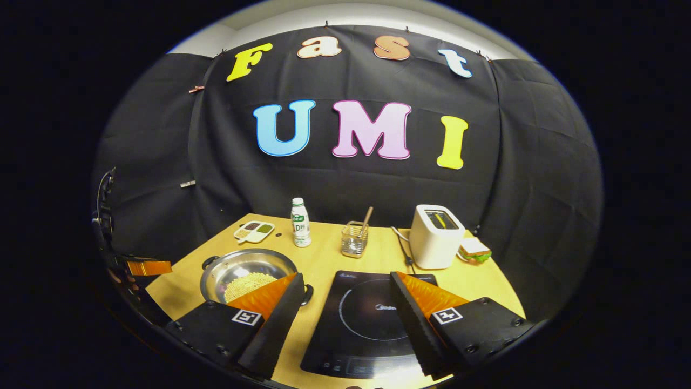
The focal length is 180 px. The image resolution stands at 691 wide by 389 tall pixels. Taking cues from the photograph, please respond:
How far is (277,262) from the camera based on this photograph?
1.550 ft

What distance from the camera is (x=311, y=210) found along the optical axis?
3.200 ft

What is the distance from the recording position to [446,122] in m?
0.739

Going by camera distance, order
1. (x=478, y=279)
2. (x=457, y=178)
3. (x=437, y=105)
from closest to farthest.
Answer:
1. (x=478, y=279)
2. (x=437, y=105)
3. (x=457, y=178)

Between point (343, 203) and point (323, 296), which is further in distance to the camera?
point (343, 203)

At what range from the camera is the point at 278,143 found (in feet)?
2.703

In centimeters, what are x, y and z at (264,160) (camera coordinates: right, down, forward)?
(-45.4, -24.8, 86.1)

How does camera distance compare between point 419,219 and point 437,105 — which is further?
point 437,105

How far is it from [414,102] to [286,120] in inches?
26.88

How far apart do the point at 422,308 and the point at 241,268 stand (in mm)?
566

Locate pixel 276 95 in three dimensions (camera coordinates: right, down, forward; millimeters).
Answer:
(-381, -641, 723)

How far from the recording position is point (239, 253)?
1.504ft

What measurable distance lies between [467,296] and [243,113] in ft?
4.470

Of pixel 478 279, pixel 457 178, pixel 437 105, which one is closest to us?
pixel 478 279

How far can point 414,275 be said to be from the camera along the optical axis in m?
0.433

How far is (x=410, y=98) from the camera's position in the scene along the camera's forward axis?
2.346ft

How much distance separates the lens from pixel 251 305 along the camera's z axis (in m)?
0.078

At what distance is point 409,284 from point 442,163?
0.903m

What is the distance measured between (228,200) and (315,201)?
22.68 inches

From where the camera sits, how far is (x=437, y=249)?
456 millimetres

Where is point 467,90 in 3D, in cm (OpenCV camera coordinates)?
(74.0, -75.4, 63.7)

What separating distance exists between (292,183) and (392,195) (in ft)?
1.815

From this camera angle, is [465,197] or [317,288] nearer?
[317,288]
